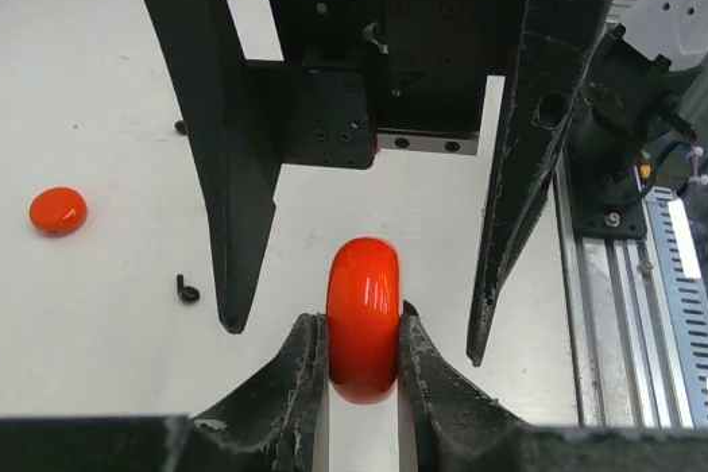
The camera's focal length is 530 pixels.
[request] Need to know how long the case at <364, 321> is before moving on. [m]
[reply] about 0.046 m
